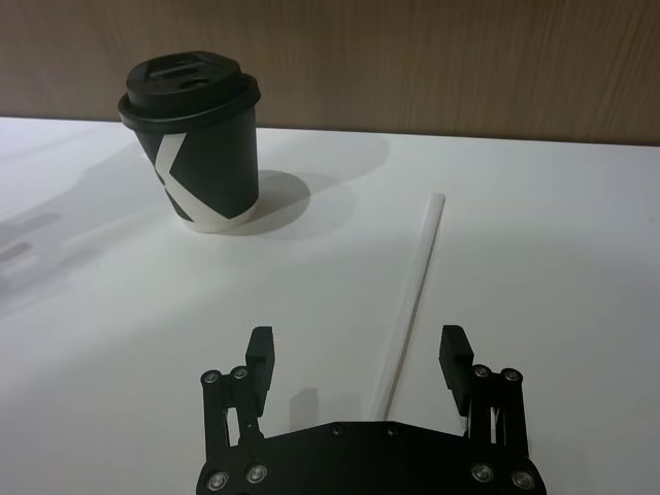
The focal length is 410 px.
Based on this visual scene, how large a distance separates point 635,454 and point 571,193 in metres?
0.214

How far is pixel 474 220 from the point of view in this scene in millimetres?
308

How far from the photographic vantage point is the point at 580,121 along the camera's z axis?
0.382 m

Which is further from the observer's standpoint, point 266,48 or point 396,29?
point 266,48

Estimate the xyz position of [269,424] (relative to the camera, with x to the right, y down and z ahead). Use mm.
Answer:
(-30, 85, 193)

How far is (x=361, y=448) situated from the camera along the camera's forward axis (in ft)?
0.351

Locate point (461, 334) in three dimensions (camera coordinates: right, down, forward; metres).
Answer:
(0.052, 0.035, 0.163)

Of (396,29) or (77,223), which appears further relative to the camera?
(396,29)

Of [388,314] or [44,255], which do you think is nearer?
[388,314]

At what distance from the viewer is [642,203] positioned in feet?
1.039

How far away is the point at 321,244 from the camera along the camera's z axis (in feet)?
0.965

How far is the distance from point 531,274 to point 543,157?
16.7 centimetres

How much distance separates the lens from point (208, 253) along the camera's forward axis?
11.51 inches

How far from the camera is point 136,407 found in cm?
20.2

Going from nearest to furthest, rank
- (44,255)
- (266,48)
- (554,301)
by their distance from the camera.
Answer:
1. (554,301)
2. (44,255)
3. (266,48)

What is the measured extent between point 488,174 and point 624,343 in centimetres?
18.1

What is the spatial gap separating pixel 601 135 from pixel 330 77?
0.268 m

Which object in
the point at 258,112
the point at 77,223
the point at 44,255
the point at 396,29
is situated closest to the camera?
the point at 44,255

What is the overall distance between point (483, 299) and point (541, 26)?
0.822 ft

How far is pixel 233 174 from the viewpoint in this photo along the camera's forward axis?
0.280 m

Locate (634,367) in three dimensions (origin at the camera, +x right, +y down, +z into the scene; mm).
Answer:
(158, 63, 209)

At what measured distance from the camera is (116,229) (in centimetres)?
32.0

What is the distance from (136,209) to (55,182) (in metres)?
0.113
